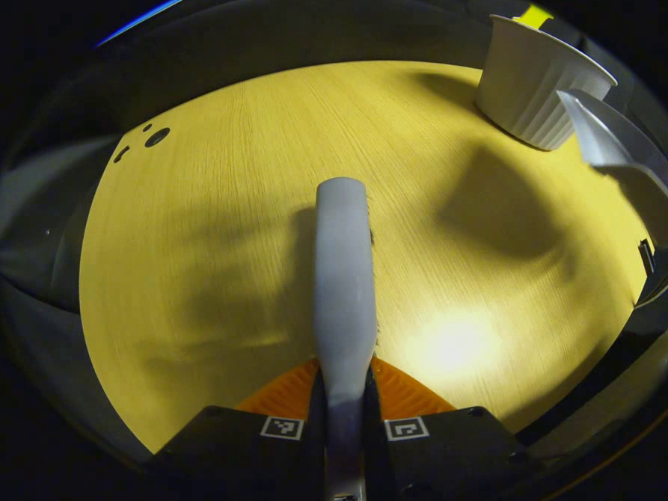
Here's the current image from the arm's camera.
Checking: how far is the surface at [369, 138] from my camera right now?
(1) 6.9 cm
(2) 23.9 cm
(3) 12.8 cm
Answer: 2
Looking at this photo, is the surface at [482, 403] farther from the camera than the surface at [335, 125]?
(1) Yes
(2) No
Answer: 2
How far away does the surface at [301, 143] sit from the point where this was shot?
(1) 24.0 cm
(2) 16.9 cm
Answer: 1
